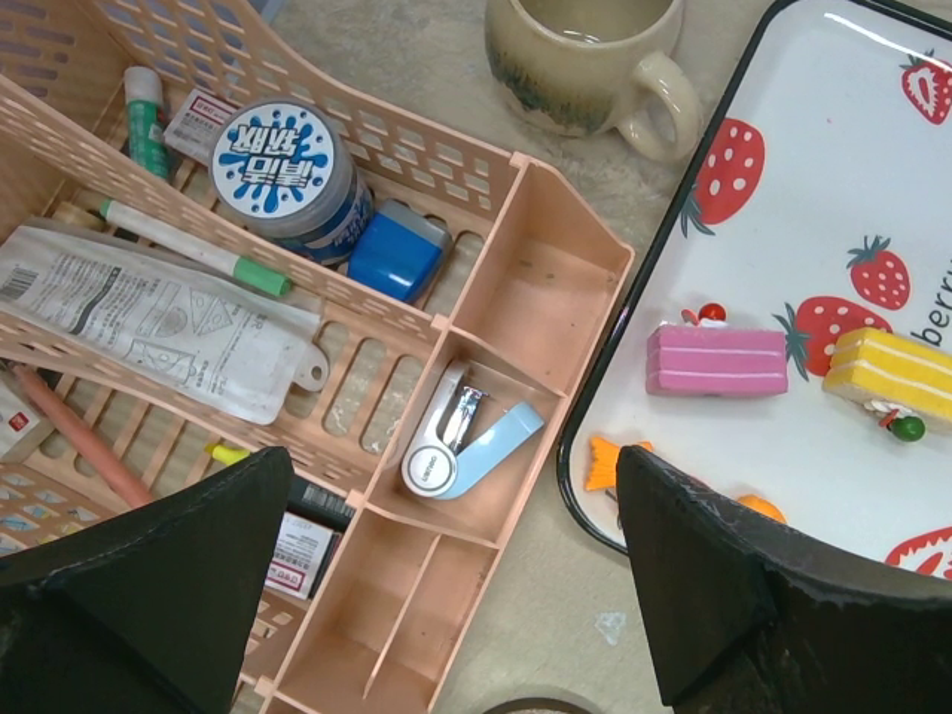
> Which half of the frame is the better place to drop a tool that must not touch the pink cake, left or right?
left
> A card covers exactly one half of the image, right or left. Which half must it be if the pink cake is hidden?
right
